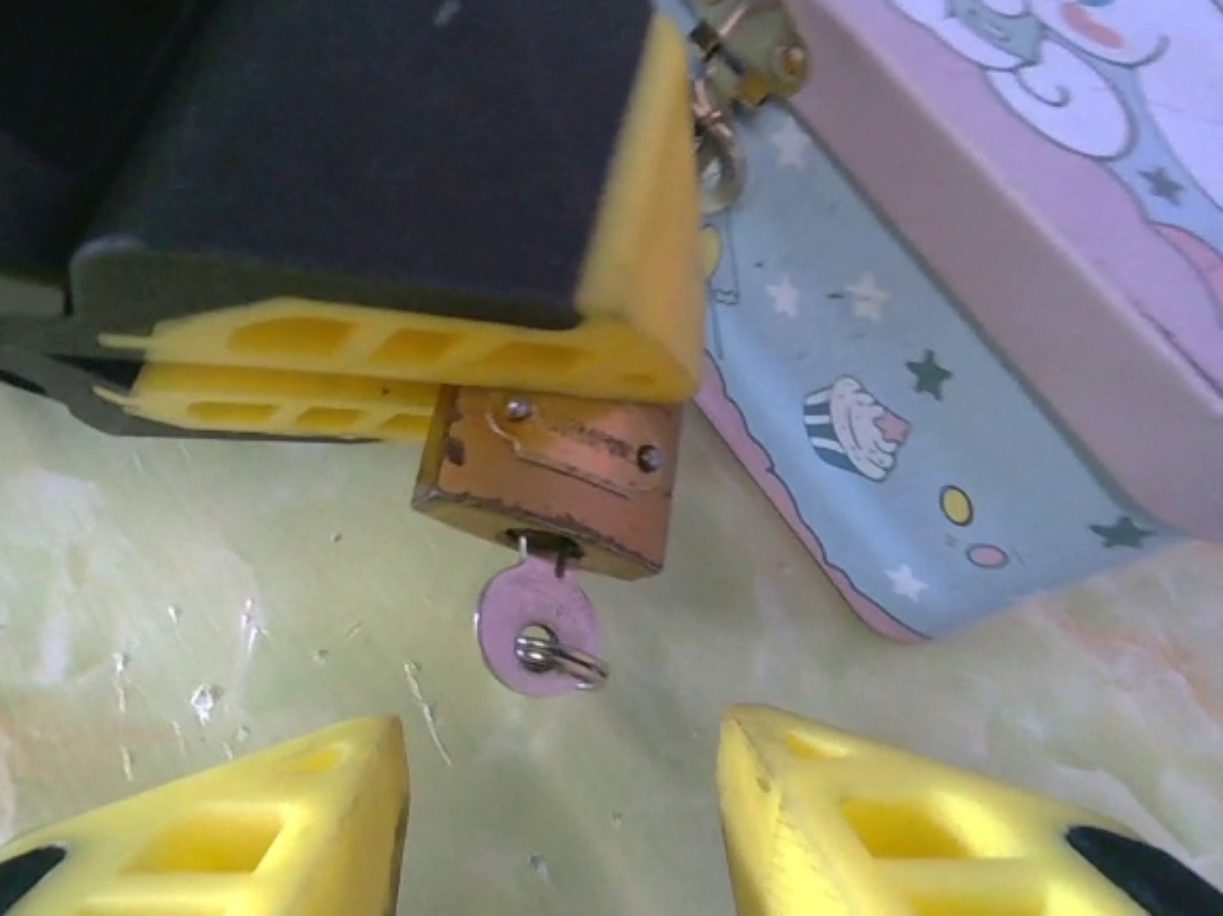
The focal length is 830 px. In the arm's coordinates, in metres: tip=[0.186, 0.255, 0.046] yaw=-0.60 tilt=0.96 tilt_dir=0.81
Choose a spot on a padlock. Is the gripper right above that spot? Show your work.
Padlock: pixel (552, 476)
Spot straight below the gripper: (510, 785)
Error right in the picture ≈ -0.003 m
Error up in the picture ≈ 0.026 m
Picture right, in the arm's axes = (cos(yaw), sin(yaw)) = (cos(-0.60), sin(-0.60)) = (0.825, -0.565)
Picture up, in the arm's axes = (-sin(yaw), cos(yaw)) = (0.565, 0.825)
Move = error right × picture right + error up × picture up = -0.003 × (0.825, -0.565) + 0.026 × (0.565, 0.825) = (0.012, 0.023) m
Goal = tip + move = (0.186, 0.255) + (0.012, 0.023) = (0.198, 0.278) m
Length of the move = √(0.012² + 0.023²) = 0.026 m
Lined up (within 0.02 m)? 0.026 ≥ 0.02, so no
